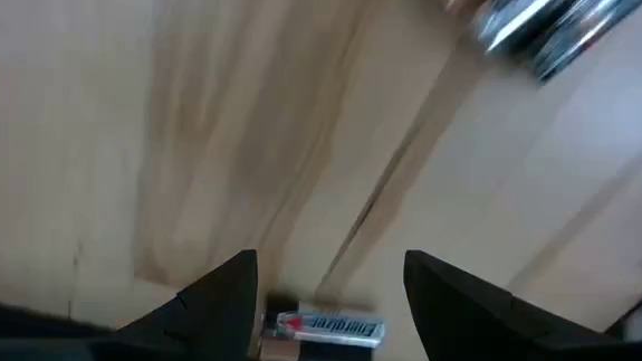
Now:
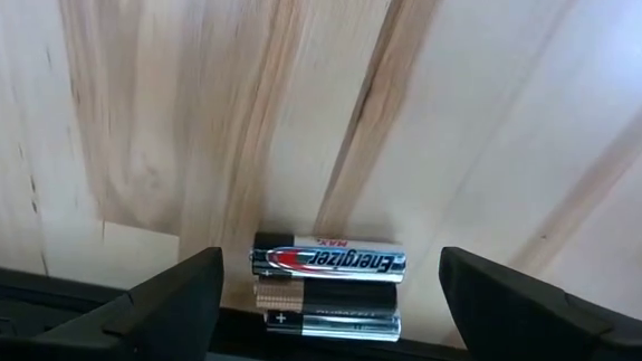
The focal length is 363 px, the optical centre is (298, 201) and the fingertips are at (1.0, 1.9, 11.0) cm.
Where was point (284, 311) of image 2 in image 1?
out of view
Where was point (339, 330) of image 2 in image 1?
out of view
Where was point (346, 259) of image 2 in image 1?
[339, 325]
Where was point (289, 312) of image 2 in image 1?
out of view
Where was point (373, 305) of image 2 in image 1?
out of view
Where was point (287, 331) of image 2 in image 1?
out of view
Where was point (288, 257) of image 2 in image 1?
[294, 321]
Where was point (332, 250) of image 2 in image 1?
[329, 316]
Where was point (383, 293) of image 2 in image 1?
[363, 352]
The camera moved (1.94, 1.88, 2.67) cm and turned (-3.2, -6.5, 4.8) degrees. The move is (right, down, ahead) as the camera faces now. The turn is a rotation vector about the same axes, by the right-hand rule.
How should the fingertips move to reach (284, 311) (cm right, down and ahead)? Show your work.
Same point in image 1: out of view, so can't triangulate
Depth by eye ≈ 11.7 cm
Right of the camera = (x − centre x) × depth / focal length = (284 − 298) × 11.7 / 363 = -0.5 cm
Down from the camera = (y − centre y) × depth / focal length = (311 − 201) × 11.7 / 363 = 3.5 cm
Offset = (right, down, depth) − fingertips = (-0.5, 3.5, 11.7) − (1.0, 1.9, 11.0) = (-1.5, 1.6, 0.7) cm
Is that point where the fingertips would close? maybe
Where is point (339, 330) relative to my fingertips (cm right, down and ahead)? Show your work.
Same point in image 1: out of view, so can't triangulate
Depth by eye ≈ 11.8 cm
Right of the camera = (x − centre x) × depth / focal length = (339 − 298) × 11.8 / 363 = 1.3 cm
Down from the camera = (y − centre y) × depth / focal length = (330 − 201) × 11.8 / 363 = 4.2 cm
Offset = (right, down, depth) − fingertips = (1.3, 4.2, 11.8) − (1.0, 1.9, 11.0) = (0.3, 2.3, 0.8) cm
Is that point where the fingertips would close? no
